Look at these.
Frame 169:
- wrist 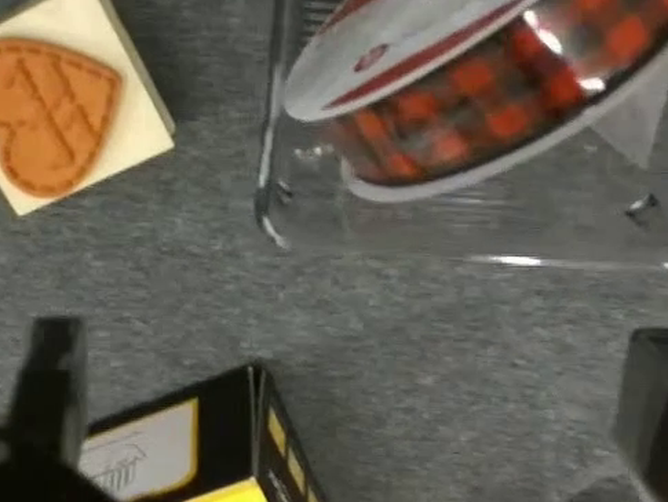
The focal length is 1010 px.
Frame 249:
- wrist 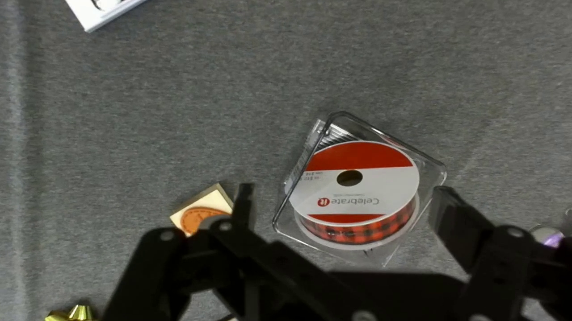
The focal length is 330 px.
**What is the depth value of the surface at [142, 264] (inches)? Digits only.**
3.7

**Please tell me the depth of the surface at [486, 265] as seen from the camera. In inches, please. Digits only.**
3.6

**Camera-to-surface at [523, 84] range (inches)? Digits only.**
12.0

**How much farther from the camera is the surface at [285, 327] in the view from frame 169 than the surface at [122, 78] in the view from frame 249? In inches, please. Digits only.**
2.4

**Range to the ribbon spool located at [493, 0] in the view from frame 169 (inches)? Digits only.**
7.7

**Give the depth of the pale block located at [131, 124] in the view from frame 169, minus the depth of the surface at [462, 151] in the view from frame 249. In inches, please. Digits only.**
-1.9

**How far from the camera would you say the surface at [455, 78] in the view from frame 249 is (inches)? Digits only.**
11.7

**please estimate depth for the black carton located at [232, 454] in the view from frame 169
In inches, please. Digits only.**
11.3

